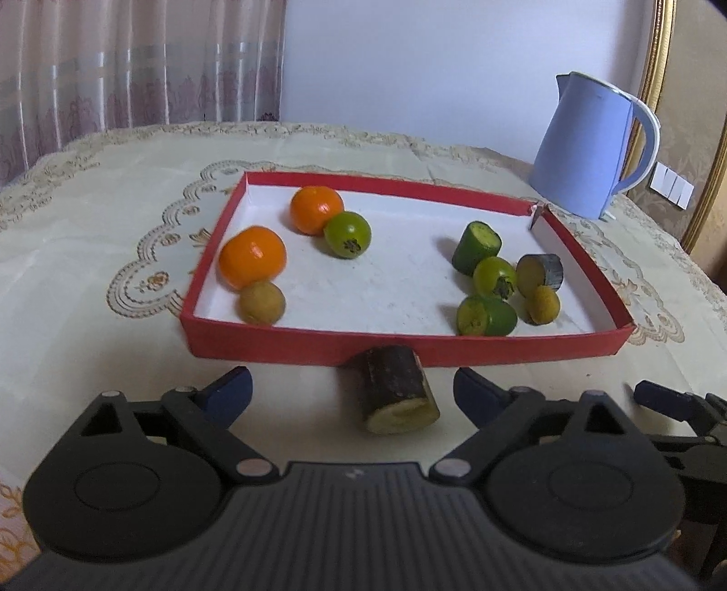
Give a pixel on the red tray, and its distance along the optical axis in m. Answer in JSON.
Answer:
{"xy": [303, 348], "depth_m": 0.164}

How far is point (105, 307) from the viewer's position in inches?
7.24

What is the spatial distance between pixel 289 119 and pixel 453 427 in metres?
1.29

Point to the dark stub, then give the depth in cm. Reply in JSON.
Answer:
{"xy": [394, 394], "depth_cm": 14.1}

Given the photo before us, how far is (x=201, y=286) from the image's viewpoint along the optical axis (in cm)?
18.2

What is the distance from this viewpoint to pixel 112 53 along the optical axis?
0.51 metres

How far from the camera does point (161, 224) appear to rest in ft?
0.87

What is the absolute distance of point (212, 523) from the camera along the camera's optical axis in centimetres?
4.3

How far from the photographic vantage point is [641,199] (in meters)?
0.74

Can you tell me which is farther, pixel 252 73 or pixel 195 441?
pixel 252 73

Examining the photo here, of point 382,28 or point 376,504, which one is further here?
point 382,28

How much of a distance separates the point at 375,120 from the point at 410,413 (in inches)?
45.06

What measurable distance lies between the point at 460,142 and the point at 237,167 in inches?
35.30

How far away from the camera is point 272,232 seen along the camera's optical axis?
0.672ft

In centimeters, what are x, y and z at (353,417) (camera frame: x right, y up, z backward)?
(-0.1, -6.3, -16.0)

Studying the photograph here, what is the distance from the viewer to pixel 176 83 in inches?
28.15

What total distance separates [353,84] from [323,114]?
168 millimetres

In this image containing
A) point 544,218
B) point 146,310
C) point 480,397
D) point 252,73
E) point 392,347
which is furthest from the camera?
point 252,73

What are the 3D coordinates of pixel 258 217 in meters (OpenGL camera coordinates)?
(-0.086, 0.063, -0.286)
